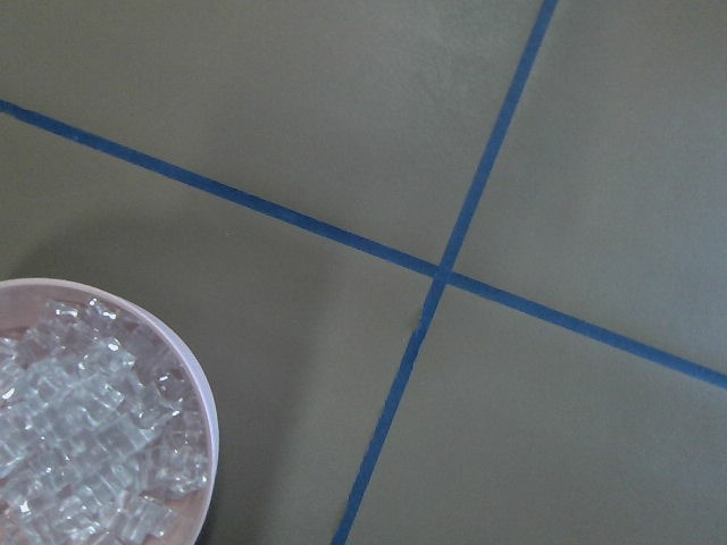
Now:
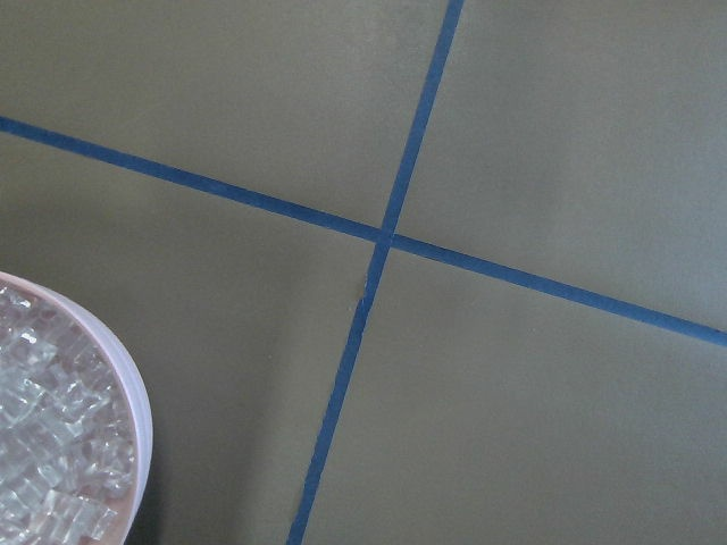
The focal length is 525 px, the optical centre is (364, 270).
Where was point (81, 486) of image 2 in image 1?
[151, 488]
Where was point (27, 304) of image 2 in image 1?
[112, 316]
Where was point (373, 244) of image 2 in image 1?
[430, 280]
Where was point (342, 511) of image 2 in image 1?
[381, 530]
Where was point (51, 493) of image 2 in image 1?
[123, 492]
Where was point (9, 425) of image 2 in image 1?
[91, 427]
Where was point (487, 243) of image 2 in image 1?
[540, 287]
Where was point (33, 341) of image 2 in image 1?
[115, 349]
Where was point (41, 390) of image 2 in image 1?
[121, 396]
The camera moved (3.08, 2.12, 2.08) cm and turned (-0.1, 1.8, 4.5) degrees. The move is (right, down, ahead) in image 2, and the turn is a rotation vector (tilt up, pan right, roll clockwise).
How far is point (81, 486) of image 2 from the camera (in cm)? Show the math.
Match in image 1: (151, 488)
Lens distortion: small
Corrected for the turn = (151, 488) rotated by (0.1, -1.8, -4.5) degrees = (150, 507)
Disparity in x = 150 - 81 = 69 px
Pixels from centre = 150 - 364 = -214 px
Depth = (focal length × move right - pixels from centre × move ahead) / disparity = (525 × 3.08 - (-214) × 2.08) / 69 = (1617 - (-445.12)) / 69 = 2062.12 / 69 = 29.9 cm
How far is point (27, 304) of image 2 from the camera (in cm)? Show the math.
Match in image 1: (112, 316)
Lens distortion: small
Corrected for the turn = (112, 316) rotated by (0.1, -1.8, -4.5) degrees = (96, 336)
Disparity in x = 96 - 27 = 69 px
Pixels from centre = 96 - 364 = -268 px
Depth = (focal length × move right - pixels from centre × move ahead) / disparity = (525 × 3.08 - (-268) × 2.08) / 69 = (1617 - (-557.44)) / 69 = 2174.44 / 69 = 31.5 cm
